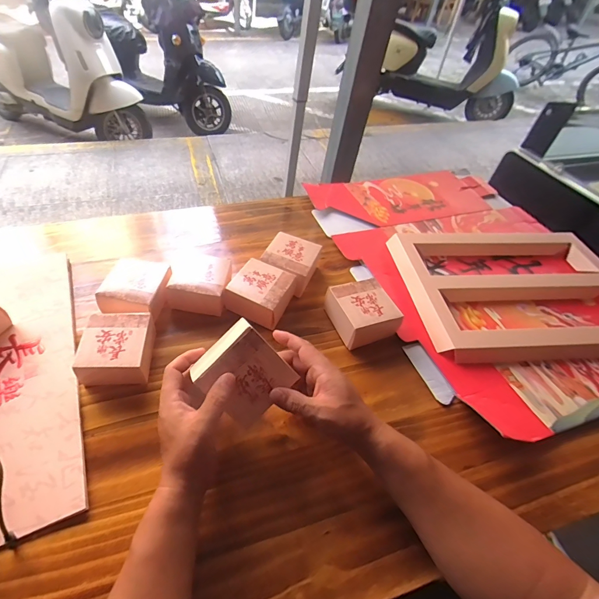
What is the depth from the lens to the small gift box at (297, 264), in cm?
60.5
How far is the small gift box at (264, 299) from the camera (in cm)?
55.5
